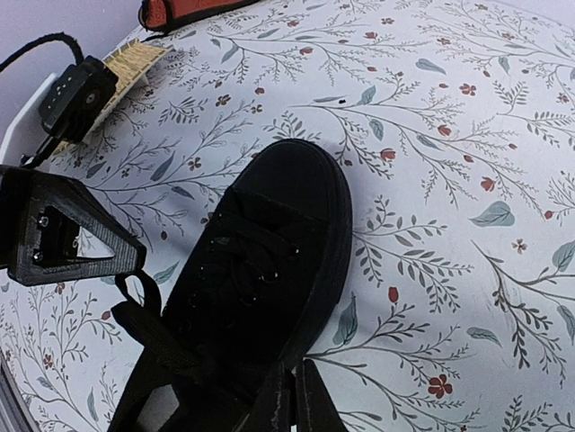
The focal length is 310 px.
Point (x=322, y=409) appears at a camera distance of 0.063 metres.
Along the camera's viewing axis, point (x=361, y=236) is 0.193 metres out.
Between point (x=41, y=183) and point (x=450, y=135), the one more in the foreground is point (x=41, y=183).
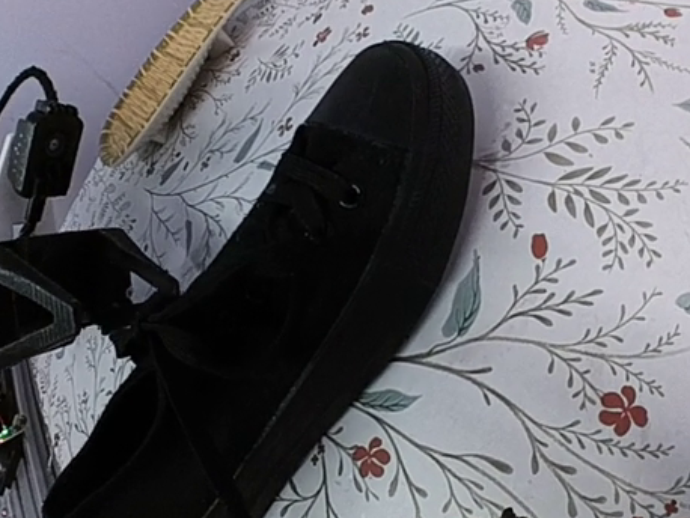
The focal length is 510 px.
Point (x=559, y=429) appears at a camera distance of 0.134 metres.
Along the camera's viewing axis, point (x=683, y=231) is 0.132 metres out.
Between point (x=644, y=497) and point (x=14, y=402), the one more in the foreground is point (x=644, y=497).
